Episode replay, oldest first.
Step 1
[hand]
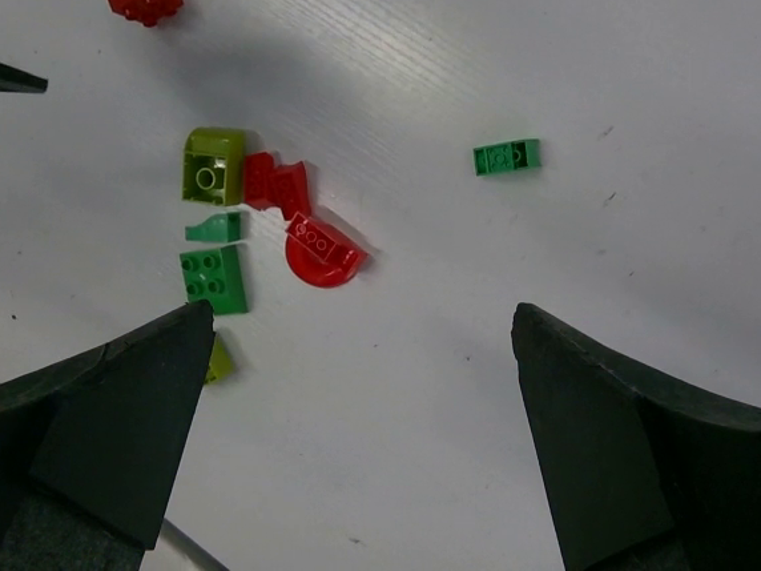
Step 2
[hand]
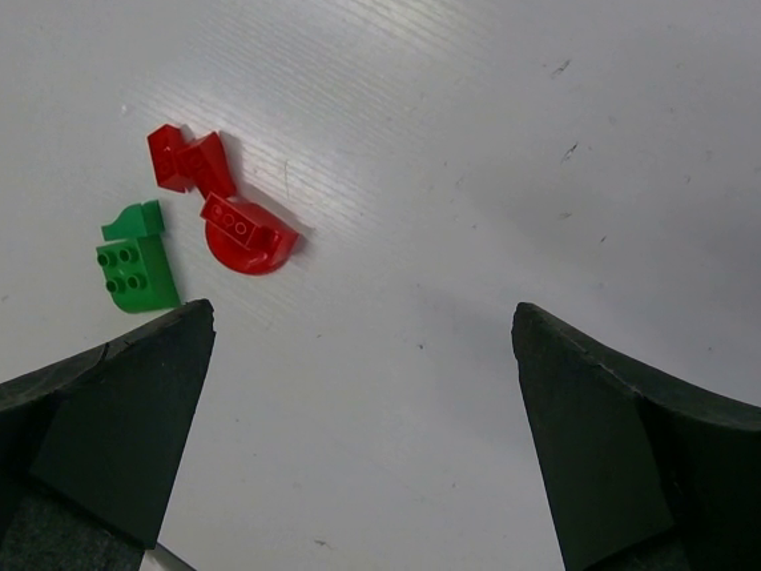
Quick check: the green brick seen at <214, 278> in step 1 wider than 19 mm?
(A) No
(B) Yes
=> B
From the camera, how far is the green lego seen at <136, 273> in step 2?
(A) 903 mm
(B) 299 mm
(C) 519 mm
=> B
